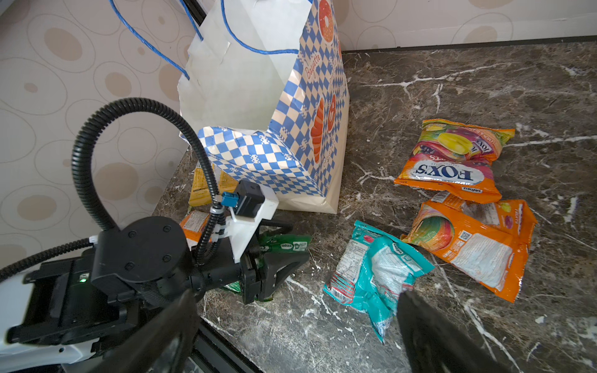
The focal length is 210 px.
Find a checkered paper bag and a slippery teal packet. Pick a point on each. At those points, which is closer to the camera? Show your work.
Checkered paper bag: at (272, 137), depth ≈ 21.0 cm
Slippery teal packet: at (380, 267), depth ≈ 33.0 cm
Comparison: 21.0 < 33.0
Answer: checkered paper bag
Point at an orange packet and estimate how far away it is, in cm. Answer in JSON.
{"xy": [477, 236], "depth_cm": 28.2}
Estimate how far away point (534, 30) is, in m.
0.410
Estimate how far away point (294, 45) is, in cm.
40.2
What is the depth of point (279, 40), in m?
0.396
